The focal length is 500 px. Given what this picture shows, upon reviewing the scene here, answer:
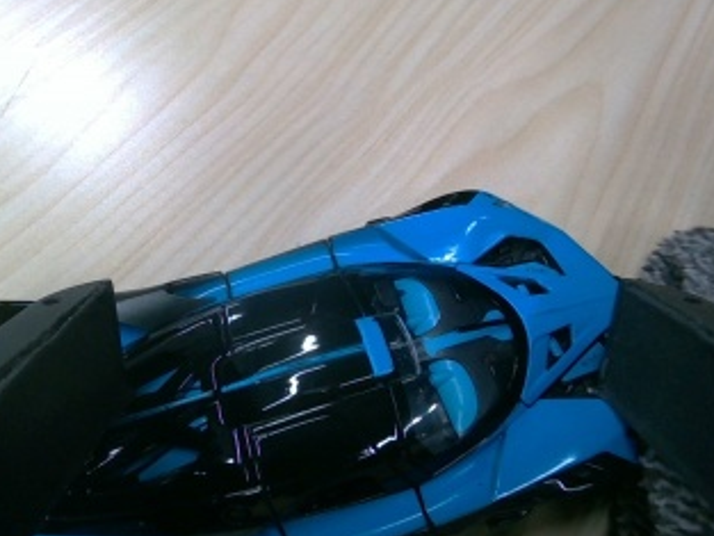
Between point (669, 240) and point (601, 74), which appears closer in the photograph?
point (669, 240)

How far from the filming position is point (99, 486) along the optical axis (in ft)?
0.252

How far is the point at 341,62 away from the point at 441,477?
14.4 cm

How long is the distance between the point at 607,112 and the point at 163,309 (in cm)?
15.0

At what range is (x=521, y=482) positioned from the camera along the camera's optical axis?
93 mm

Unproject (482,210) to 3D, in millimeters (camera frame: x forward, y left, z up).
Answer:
(119, -29, 13)

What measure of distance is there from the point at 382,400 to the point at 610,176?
0.107m

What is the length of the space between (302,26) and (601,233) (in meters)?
0.130

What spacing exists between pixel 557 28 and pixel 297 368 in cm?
16.5

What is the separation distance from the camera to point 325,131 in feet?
0.535

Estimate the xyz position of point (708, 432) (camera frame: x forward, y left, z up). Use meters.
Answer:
(0.069, -0.046, -0.022)

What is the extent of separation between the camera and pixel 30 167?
0.155m

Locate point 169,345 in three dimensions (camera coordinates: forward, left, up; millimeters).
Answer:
(97, 38, -16)

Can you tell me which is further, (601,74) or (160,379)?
(601,74)

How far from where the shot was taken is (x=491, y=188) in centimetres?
15.2

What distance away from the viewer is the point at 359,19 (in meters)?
0.191

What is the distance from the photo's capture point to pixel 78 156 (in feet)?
0.518

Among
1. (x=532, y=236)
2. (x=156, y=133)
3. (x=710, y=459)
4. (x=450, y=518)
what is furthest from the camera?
(x=156, y=133)

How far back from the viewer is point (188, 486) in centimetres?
8.7

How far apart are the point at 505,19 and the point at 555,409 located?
0.152 meters

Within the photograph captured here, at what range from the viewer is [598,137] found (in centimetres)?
16.2

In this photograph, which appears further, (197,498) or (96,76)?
(96,76)

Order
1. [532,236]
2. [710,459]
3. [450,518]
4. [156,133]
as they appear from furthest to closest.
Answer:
[156,133] > [532,236] > [450,518] > [710,459]
